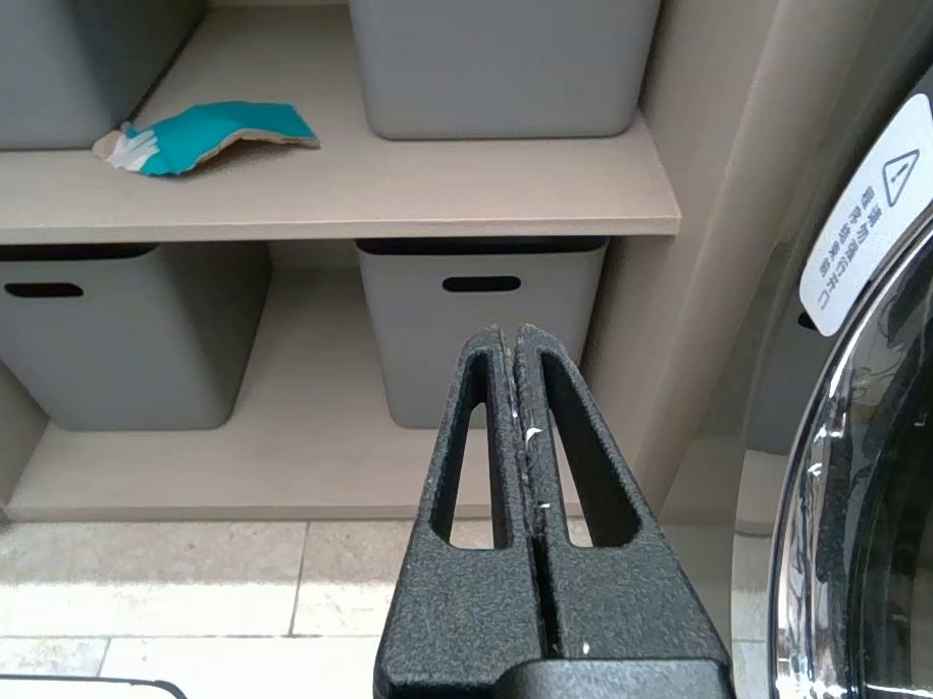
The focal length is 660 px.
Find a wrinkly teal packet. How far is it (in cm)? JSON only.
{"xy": [204, 136], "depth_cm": 54.7}
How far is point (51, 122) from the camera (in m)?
0.551
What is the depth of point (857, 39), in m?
0.343
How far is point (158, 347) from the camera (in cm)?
74.7
